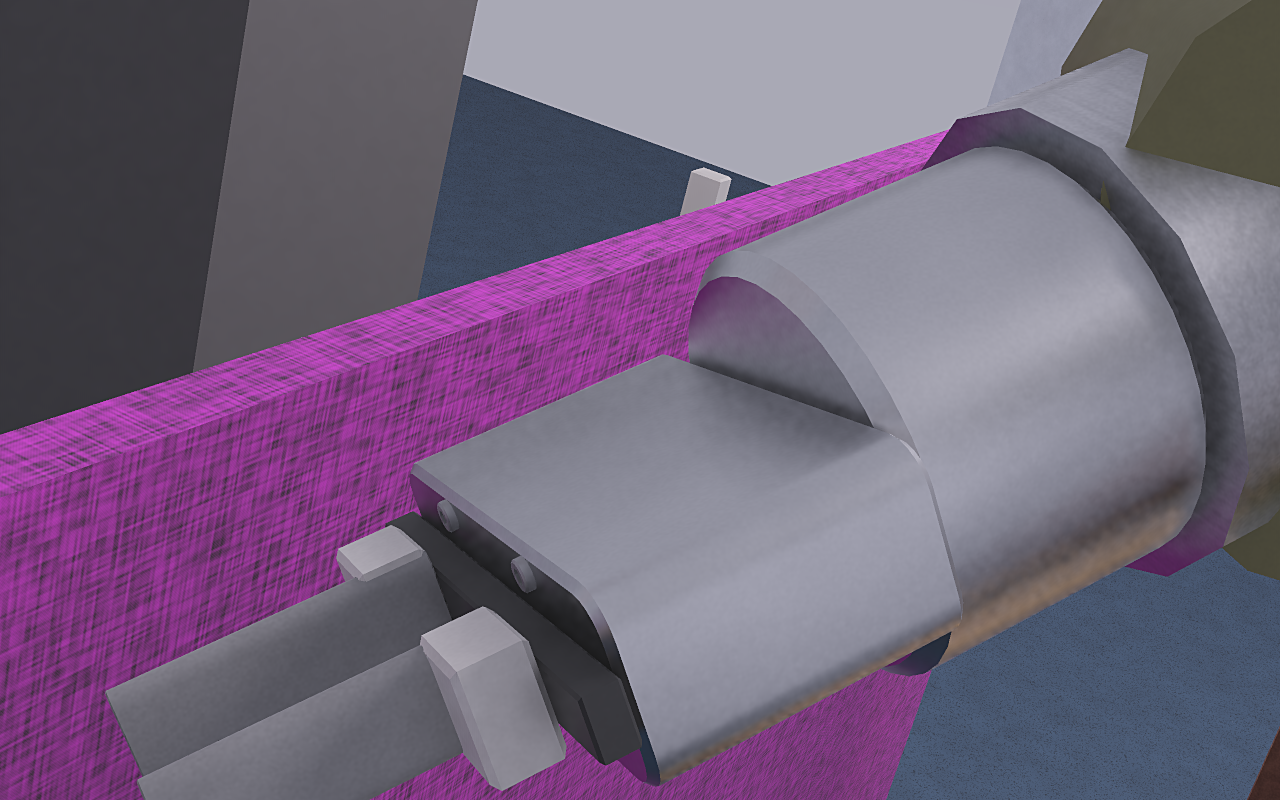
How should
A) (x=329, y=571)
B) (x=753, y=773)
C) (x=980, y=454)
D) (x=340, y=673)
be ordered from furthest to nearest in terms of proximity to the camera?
(x=753, y=773) → (x=329, y=571) → (x=340, y=673) → (x=980, y=454)

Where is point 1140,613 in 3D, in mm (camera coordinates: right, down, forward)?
(919, 392, 3114)

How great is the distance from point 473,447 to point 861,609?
80mm

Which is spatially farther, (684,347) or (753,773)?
(753,773)

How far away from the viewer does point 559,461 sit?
0.255 meters

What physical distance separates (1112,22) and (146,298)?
1512mm

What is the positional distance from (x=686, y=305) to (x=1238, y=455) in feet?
1.242

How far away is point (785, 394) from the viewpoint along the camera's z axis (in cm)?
25.4

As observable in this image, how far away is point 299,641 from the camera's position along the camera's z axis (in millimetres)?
250

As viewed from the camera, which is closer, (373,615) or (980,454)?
(980,454)

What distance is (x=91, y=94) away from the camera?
5.529ft

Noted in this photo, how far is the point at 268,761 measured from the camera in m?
0.215

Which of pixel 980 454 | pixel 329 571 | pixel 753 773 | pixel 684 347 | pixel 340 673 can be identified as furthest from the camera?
pixel 753 773

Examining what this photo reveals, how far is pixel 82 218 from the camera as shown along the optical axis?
172.9 centimetres

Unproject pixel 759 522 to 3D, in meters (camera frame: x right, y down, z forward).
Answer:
(0.015, 0.015, 0.215)

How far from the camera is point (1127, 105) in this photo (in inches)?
10.14

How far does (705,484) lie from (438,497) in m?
0.053

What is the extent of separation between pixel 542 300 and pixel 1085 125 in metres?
0.272

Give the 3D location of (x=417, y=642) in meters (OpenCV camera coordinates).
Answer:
(-0.034, 0.037, 0.257)

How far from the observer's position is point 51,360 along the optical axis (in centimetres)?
179.6

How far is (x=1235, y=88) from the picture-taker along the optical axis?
243 millimetres

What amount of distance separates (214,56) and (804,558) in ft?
4.902

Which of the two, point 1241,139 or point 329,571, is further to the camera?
point 329,571
